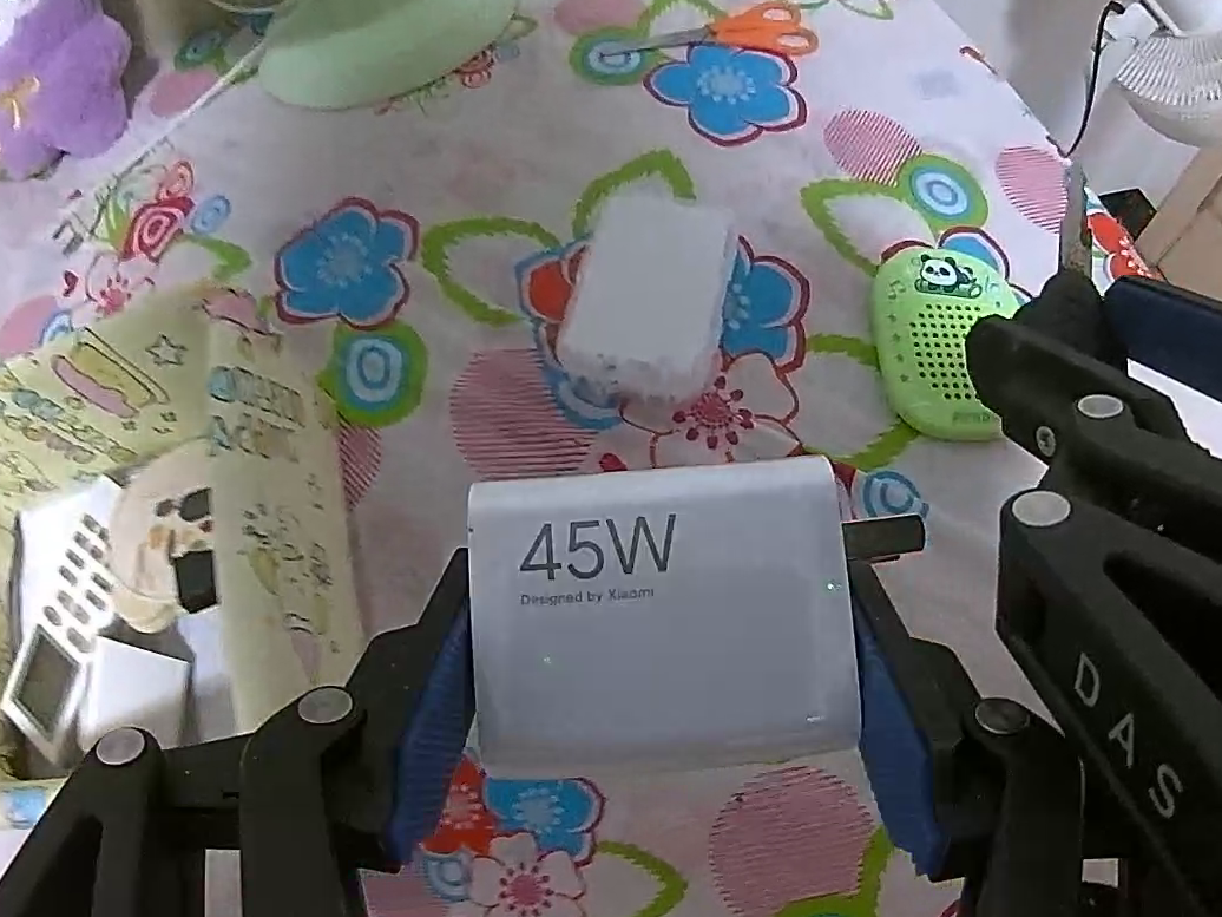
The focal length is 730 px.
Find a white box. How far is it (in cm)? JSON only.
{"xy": [650, 302], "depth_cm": 27.3}
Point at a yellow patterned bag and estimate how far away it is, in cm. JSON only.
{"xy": [94, 538], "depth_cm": 22.5}
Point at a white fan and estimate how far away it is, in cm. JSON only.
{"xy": [1216, 19], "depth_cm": 46.6}
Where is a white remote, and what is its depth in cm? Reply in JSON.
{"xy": [59, 621], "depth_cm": 20.7}
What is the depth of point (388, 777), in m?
0.068
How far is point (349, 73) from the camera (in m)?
0.368
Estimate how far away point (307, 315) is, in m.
0.300
